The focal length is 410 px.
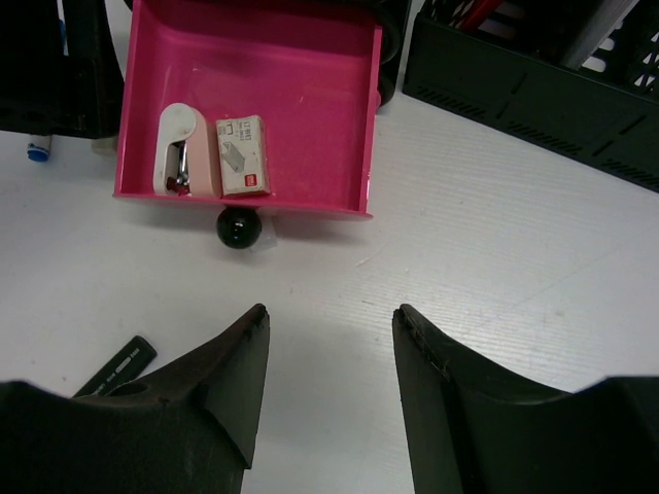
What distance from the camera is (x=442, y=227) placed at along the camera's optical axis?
333mm

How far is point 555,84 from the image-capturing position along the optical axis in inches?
10.71

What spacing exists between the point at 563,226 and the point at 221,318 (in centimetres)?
28.8

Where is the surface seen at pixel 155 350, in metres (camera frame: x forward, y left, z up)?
(0.325, 0.144, -0.081)

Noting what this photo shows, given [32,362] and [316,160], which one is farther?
[32,362]

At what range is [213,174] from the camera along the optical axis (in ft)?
0.887

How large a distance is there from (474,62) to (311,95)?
118mm

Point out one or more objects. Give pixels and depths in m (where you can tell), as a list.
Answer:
- highlighter [115, 362]: 0.313 m
- pink drawer [268, 94]: 0.290 m
- black mesh file holder [535, 71]
- staple box [243, 154]: 0.274 m
- stapler [183, 149]: 0.272 m

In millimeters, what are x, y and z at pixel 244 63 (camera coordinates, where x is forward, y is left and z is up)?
(294, 66, 136)

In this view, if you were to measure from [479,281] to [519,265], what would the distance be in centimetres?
3.5

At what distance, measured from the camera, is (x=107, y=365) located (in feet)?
1.027

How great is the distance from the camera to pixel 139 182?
0.279m

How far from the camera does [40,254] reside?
0.348 meters

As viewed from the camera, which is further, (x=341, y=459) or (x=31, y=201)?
(x=31, y=201)

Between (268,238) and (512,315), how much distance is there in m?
0.203

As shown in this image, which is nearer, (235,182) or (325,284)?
(235,182)

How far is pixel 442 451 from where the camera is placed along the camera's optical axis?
8.0cm

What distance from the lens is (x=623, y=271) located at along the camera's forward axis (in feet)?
1.042
